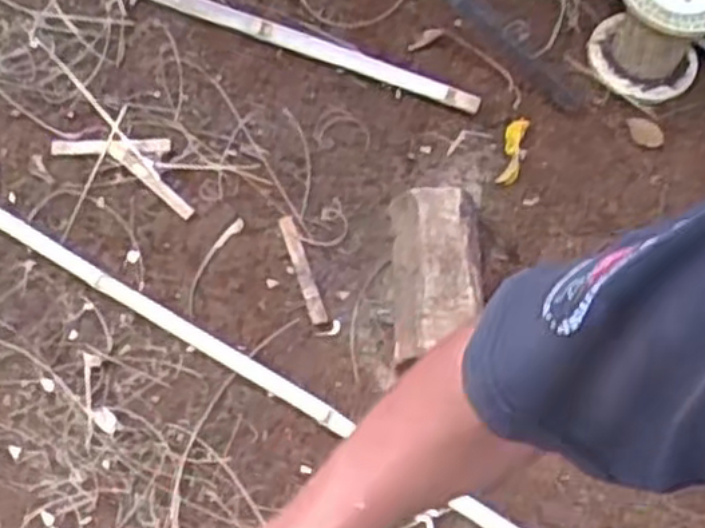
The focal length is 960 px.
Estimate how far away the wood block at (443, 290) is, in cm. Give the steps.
Edges: (419, 187), (421, 356)
Real size ~ 26.8 cm
Size in pixels = sqrt((421 - 419)**2 + (356 - 187)**2) = 169 px
Distance = focal length * real size / size in pixels = 960 * 26.8 / 169 = 152.2 cm
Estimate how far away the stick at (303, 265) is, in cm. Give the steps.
Edges: (282, 216), (322, 327)
Real size ~ 19.7 cm
Size in pixels = sqrt((322 - 282)**2 + (327 - 216)**2) = 118 px
Distance = focal length * real size / size in pixels = 960 * 19.7 / 118 = 160.3 cm
